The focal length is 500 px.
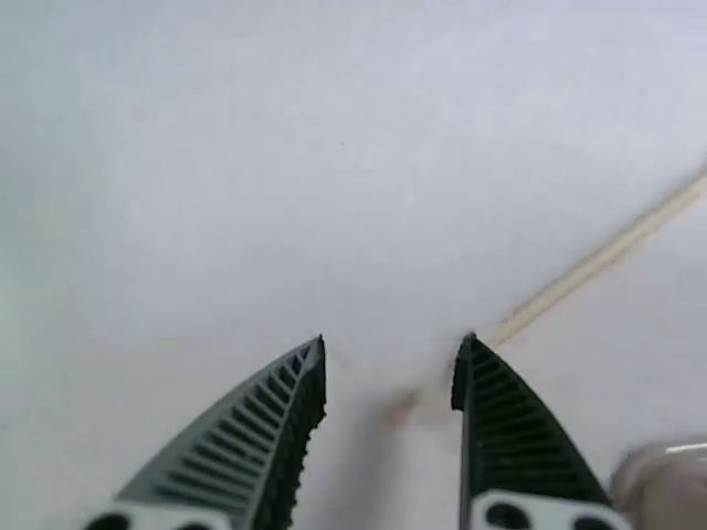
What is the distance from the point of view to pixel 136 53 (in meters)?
0.191

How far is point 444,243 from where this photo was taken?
17.1 cm

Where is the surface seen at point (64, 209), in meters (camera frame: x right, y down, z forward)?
(-0.101, -0.020, 0.175)

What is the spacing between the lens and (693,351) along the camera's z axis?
0.163 m

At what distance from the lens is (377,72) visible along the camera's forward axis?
0.188 m

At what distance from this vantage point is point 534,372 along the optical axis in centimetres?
16.4

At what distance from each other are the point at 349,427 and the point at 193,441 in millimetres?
73

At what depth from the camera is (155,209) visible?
0.175 metres

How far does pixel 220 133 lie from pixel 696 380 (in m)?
0.182

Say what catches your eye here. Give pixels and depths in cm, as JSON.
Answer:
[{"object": "single chopstick", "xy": [598, 260], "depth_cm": 17.1}]

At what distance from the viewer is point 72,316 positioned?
0.547ft

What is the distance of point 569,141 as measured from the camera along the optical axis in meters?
0.180

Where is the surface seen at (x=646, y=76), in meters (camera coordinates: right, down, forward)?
(0.110, -0.070, 0.187)

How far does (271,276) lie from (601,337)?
11.1 cm

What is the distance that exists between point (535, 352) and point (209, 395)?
10.7cm
